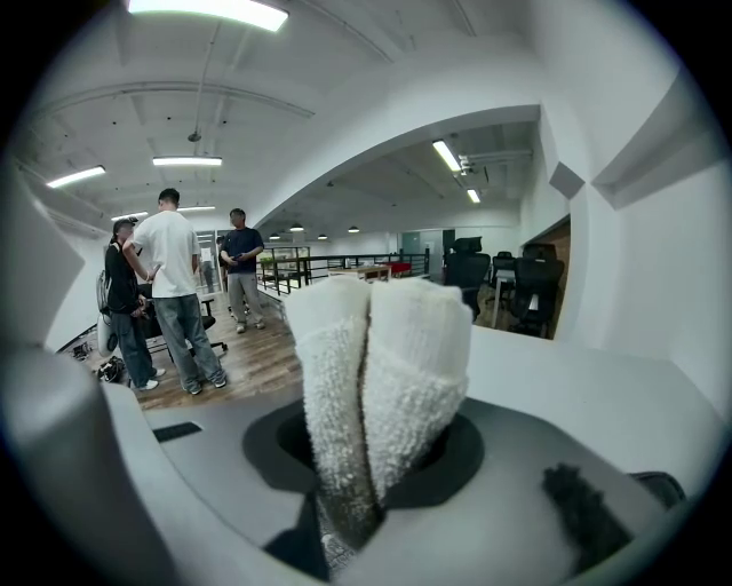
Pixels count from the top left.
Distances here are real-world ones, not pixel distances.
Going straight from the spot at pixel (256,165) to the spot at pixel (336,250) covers 133.2 inches.
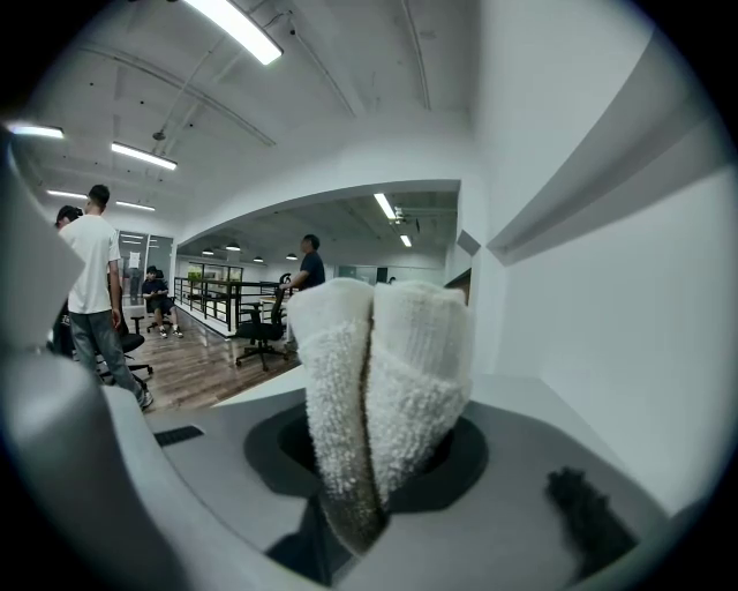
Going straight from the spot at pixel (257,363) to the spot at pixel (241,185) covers 121.7 inches.
